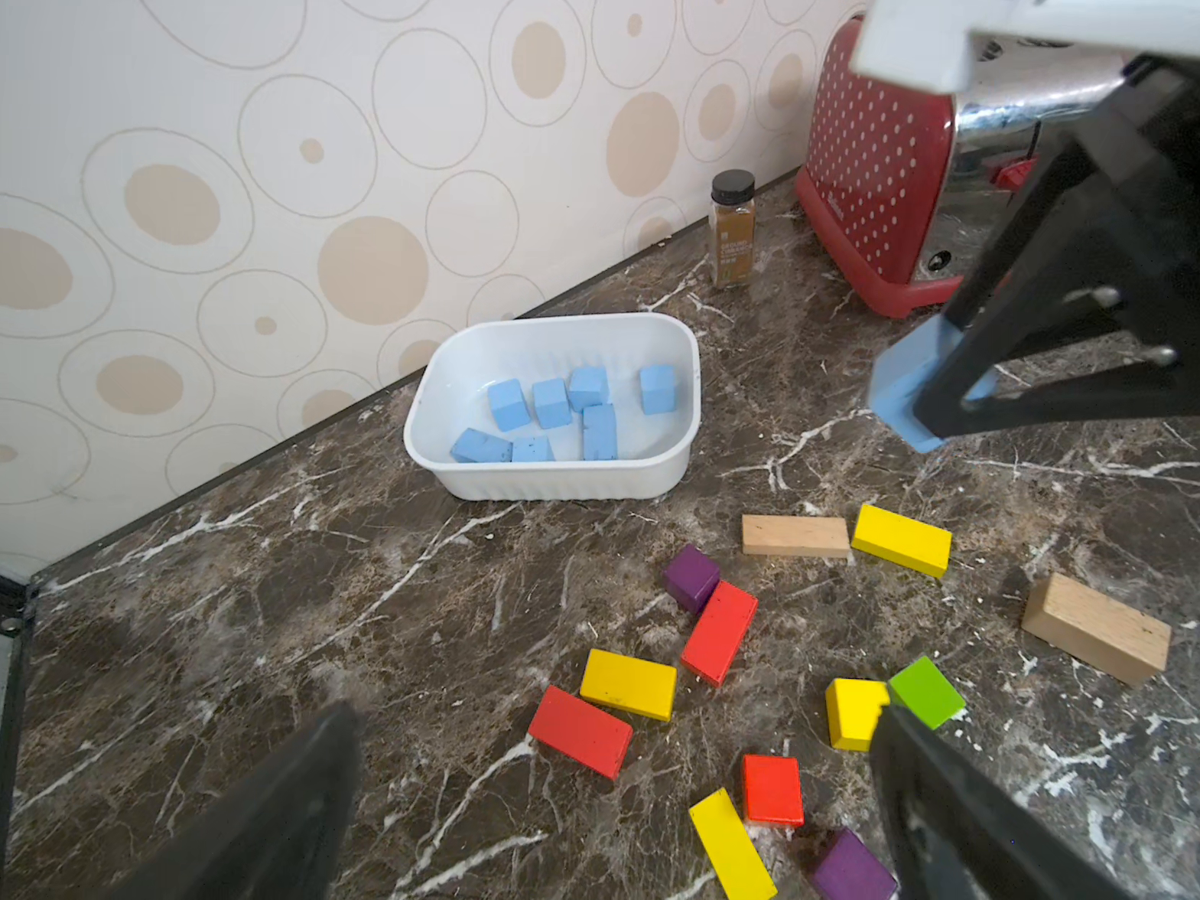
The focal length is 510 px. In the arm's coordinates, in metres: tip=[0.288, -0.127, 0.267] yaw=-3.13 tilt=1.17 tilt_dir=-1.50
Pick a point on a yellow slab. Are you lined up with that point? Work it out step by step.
Yellow slab: pixel (633, 684)
Where the gripper would land, going straight down: (682, 845)
Gap right in the picture ≈ -0.024 m
Gap up in the picture ≈ 0.078 m
Picture right, in the arm's axes = (cos(yaw), sin(yaw)) = (cos(-3.13), sin(-3.13)) = (-1.000, -0.012)
Picture up, in the arm's axes = (-sin(yaw), cos(yaw)) = (0.012, -1.000)
Move = gap right · picture right + gap up · picture up = -0.024 · (-1.000, -0.012) + 0.078 · (0.012, -1.000) = (0.025, -0.078) m
Goal = tip + move = (0.288, -0.127) + (0.025, -0.078) = (0.313, -0.205) m
Distance to move = √(0.025² + (-0.078)²) = 0.082 m
Lined up (within 0.02 m)? 0.082 ≥ 0.02, so no
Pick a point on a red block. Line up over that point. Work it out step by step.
Red block: pixel (572, 725)
Where the gripper would land, going straight down: (682, 845)
Gap right in the picture ≈ -0.063 m
Gap up in the picture ≈ 0.057 m
Picture right, in the arm's axes = (cos(yaw), sin(yaw)) = (cos(-3.13), sin(-3.13)) = (-1.000, -0.012)
Picture up, in the arm's axes = (-sin(yaw), cos(yaw)) = (0.012, -1.000)
Move = gap right · picture right + gap up · picture up = -0.063 · (-1.000, -0.012) + 0.057 · (0.012, -1.000) = (0.064, -0.056) m
Goal = tip + move = (0.288, -0.127) + (0.064, -0.056) = (0.352, -0.183) m
Distance to move = √(0.064² + (-0.056)²) = 0.085 m
Already lined up (within 0.02 m)? 0.085 ≥ 0.02, so no
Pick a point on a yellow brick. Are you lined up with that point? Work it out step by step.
Yellow brick: pixel (893, 538)
Where the gripper would land, going straight down: (682, 845)
Gap right in the picture ≈ 0.167 m
Gap up in the picture ≈ 0.163 m
Picture right, in the arm's axes = (cos(yaw), sin(yaw)) = (cos(-3.13), sin(-3.13)) = (-1.000, -0.012)
Picture up, in the arm's axes = (-sin(yaw), cos(yaw)) = (0.012, -1.000)
Move = gap right · picture right + gap up · picture up = 0.167 · (-1.000, -0.012) + 0.163 · (0.012, -1.000) = (-0.165, -0.165) m
Goal = tip + move = (0.288, -0.127) + (-0.165, -0.165) = (0.123, -0.292) m
Distance to move = √((-0.165)² + (-0.165)²) = 0.233 m
Lined up (within 0.02 m)? 0.233 ≥ 0.02, so no
